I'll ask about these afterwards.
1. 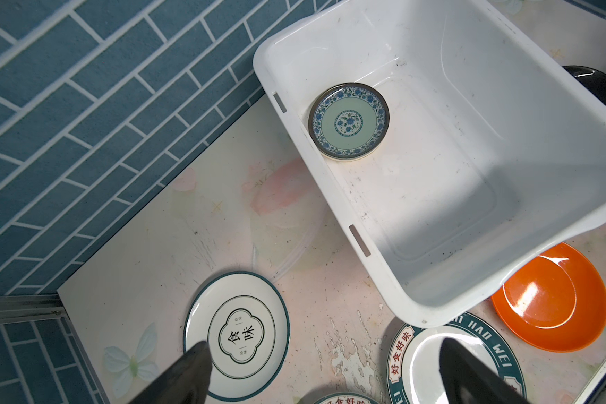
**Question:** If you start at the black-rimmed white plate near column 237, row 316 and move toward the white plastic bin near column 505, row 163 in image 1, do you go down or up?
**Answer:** up

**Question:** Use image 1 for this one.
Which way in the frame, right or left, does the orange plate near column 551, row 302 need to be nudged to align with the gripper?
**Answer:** left

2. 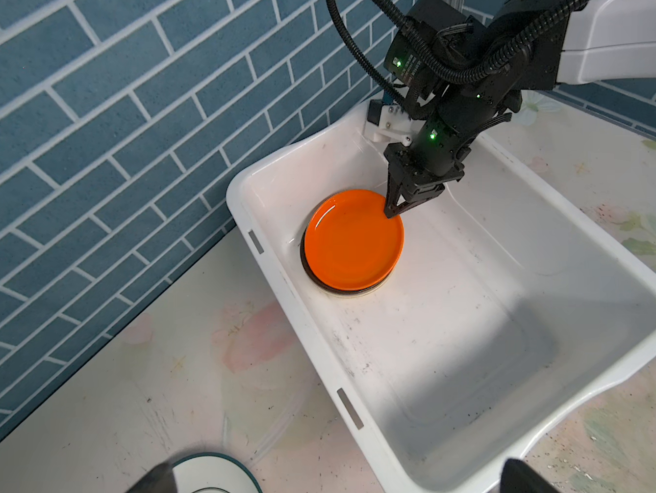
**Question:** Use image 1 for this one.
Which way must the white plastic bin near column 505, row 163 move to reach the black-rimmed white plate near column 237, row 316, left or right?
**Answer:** left

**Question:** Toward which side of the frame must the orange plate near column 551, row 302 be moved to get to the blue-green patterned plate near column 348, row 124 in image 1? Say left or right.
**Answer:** left

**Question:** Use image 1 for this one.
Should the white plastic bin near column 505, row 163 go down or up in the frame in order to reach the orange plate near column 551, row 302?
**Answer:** down

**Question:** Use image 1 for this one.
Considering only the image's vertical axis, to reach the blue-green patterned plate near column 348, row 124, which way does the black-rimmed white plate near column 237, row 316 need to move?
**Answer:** up

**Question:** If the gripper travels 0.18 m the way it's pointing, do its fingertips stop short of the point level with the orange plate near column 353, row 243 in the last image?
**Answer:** yes

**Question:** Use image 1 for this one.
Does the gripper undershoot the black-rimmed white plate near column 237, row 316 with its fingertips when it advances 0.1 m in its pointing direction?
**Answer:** yes

